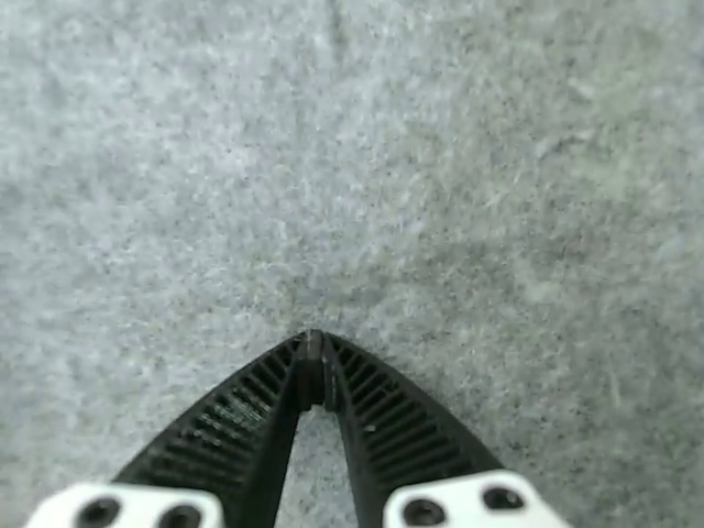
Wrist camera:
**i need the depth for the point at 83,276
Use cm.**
12.0 centimeters

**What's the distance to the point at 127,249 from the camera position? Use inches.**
4.7 inches

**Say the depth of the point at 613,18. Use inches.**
4.7 inches

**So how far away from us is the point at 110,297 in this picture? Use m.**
0.120 meters

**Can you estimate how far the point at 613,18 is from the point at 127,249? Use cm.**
12.9 centimeters

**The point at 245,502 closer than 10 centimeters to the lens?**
yes

